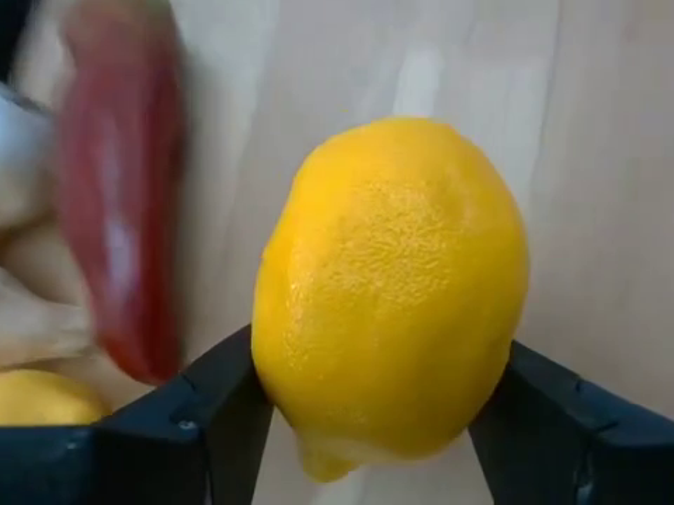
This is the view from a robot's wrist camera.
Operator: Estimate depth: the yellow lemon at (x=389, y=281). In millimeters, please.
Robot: 69 mm.
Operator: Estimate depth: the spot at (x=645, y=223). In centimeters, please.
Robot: 13.0 cm.
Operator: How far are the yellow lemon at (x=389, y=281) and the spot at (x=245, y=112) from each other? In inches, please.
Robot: 4.3 in.
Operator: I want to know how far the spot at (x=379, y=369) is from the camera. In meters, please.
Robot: 0.069 m.
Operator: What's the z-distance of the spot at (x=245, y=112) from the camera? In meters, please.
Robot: 0.155 m.
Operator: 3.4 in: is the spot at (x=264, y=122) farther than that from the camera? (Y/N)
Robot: Y.
